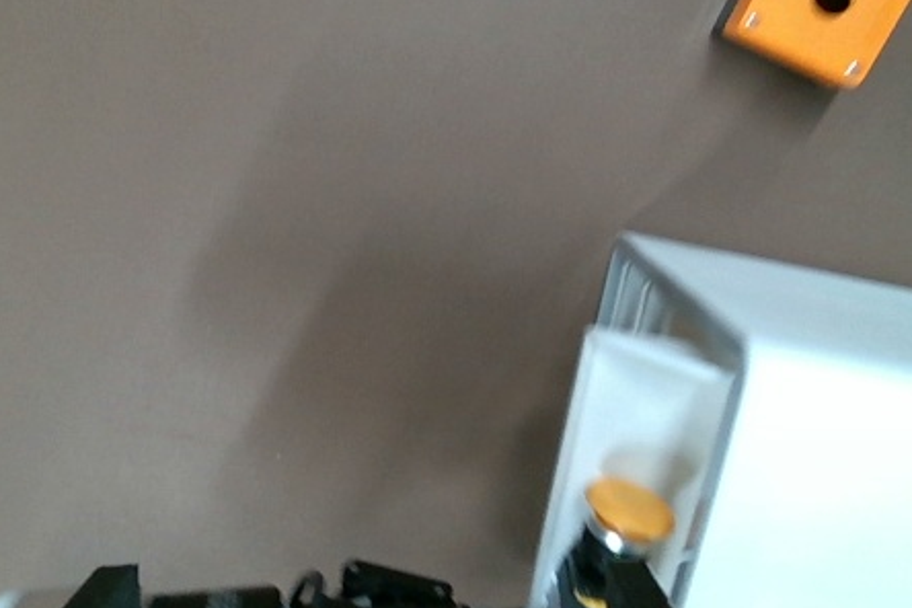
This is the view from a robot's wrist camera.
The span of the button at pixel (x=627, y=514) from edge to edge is 24mm.
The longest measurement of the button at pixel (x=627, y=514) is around 40mm.
